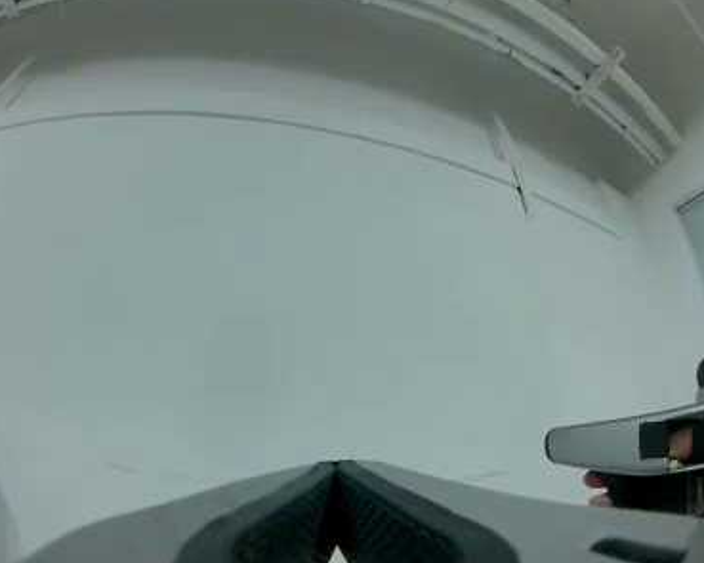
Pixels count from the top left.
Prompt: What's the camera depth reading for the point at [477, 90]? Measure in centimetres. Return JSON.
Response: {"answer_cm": 158}

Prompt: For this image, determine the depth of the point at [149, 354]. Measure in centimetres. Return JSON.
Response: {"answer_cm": 56}

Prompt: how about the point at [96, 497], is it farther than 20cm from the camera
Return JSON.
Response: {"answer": true}

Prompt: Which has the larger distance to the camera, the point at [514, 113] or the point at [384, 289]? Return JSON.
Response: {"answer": "point at [514, 113]"}

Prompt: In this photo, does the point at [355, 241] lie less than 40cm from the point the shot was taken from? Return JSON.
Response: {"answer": false}

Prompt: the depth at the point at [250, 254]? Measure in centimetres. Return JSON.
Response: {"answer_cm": 73}

